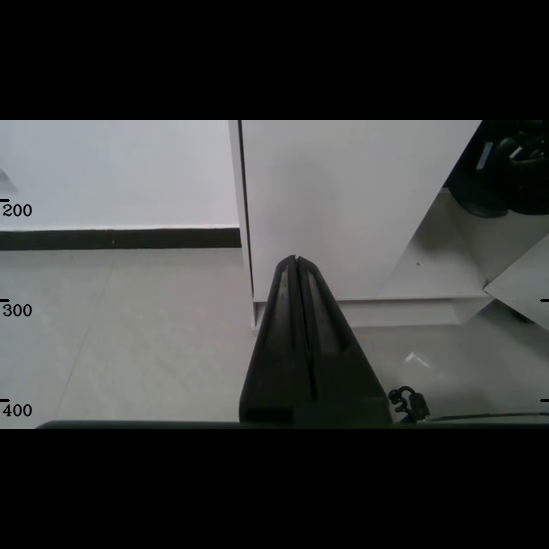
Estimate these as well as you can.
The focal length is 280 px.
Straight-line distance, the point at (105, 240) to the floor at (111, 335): 27.3 centimetres.
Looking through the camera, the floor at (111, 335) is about 67.7 centimetres away.
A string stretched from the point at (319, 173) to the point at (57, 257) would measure 80.7 centimetres.
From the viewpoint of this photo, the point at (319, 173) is 34.6 centimetres away.
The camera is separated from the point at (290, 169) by 34.0 centimetres.
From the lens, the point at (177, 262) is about 79.2 centimetres away.
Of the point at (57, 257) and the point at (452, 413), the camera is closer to the point at (452, 413).
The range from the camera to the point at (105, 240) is 77.9 centimetres.
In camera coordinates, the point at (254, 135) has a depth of 30.4 centimetres.
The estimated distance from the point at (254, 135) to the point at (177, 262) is 55.8 centimetres.
